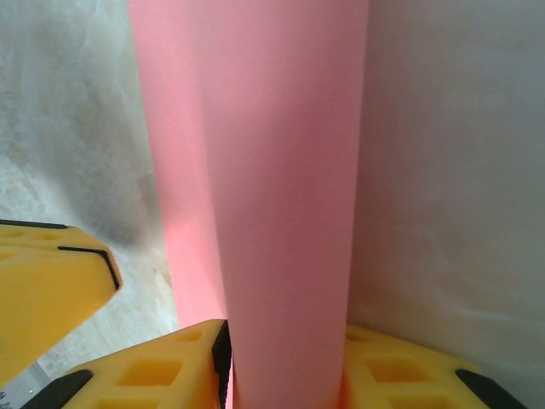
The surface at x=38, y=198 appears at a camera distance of 22.1 cm.
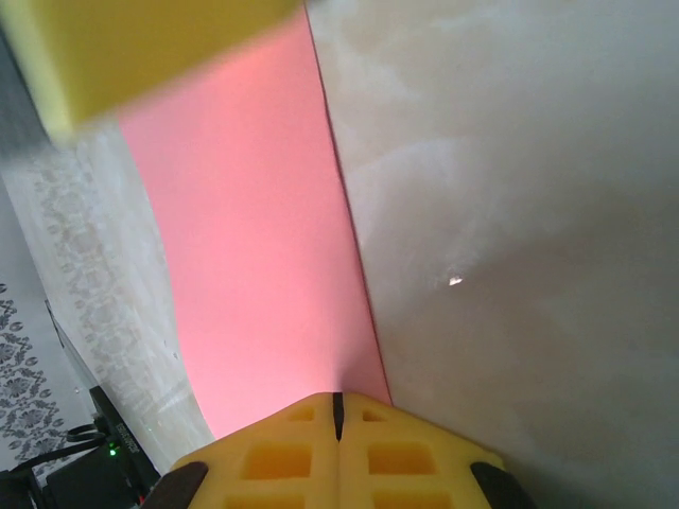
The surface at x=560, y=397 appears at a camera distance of 5.5 cm.
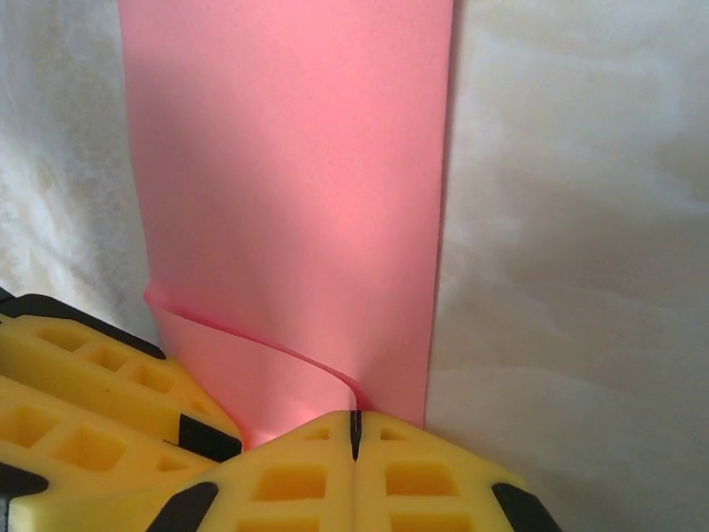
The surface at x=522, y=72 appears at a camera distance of 6.0 cm.
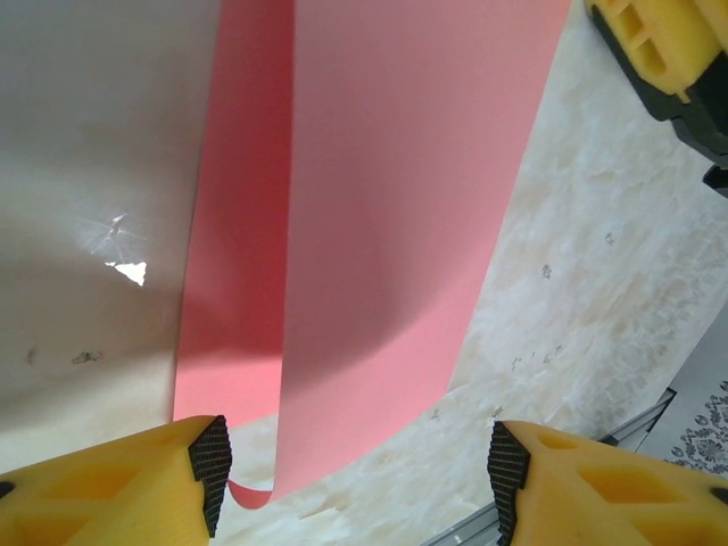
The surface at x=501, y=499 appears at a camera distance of 8.9 cm.
